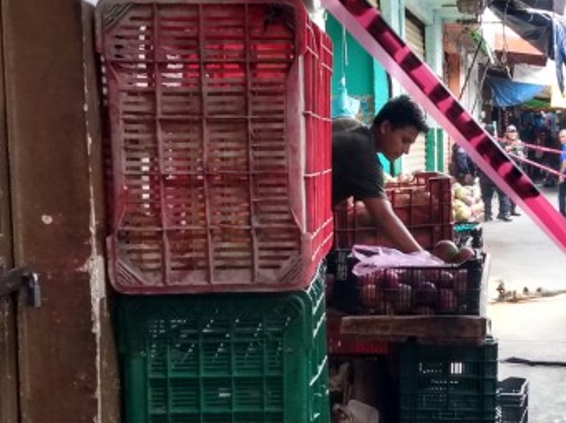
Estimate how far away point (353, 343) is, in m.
5.000
